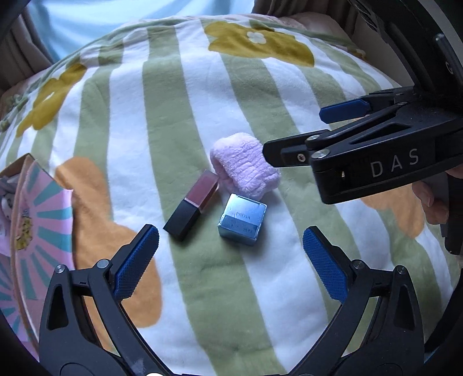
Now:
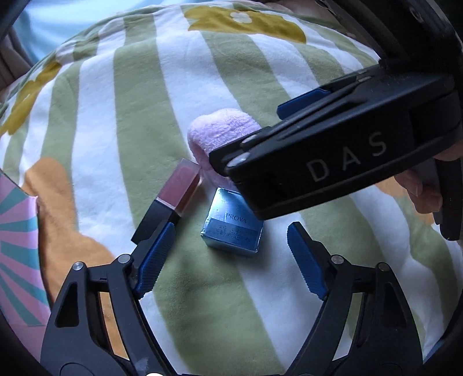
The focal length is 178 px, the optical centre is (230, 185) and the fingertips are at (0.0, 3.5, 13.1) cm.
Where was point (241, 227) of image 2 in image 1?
[246, 222]
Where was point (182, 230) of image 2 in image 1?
[202, 223]
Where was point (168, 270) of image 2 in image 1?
[189, 252]
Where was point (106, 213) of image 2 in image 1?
[139, 207]
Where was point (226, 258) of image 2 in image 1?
[232, 245]
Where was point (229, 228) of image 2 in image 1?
[238, 223]
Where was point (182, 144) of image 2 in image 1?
[204, 158]
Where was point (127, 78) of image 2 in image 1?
[156, 94]
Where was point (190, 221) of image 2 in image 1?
[209, 216]
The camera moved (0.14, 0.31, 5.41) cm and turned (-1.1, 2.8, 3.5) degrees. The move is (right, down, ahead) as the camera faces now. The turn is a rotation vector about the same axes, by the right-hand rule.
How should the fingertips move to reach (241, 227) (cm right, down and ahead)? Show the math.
Same point in image 1: (246, 222)
Lens distortion: small
With the camera's turn undone = (246, 222) rotated by (1.1, -2.8, -3.5) degrees = (239, 218)
Disparity in y = 218 - 227 = -9 px, too small to triangulate
Depth ≈ 11.4 cm
Right of the camera = (x - centre x) · depth / focal length = (241 - 230) · 11.4 / 178 = 0.7 cm
Down from the camera = (y - centre y) · depth / focal length = (227 - 185) · 11.4 / 178 = 2.7 cm
From the fingertips = (right, down, depth) - fingertips = (0.7, 2.7, 11.4) - (0.0, 3.5, 13.1) = (0.7, -0.8, -1.7) cm
Would closing now pinch that exact spot? maybe
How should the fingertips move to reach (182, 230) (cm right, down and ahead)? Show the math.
Same point in image 1: (202, 223)
Lens distortion: too large to triangulate
Depth ≈ 14.7 cm
Right of the camera ≈ -4.2 cm
Down from the camera ≈ 3.9 cm
From the fingertips = (right, down, depth) - fingertips = (-4.2, 3.9, 14.7) - (0.0, 3.5, 13.1) = (-4.2, 0.4, 1.6) cm
Would closing now pinch that exact spot? no
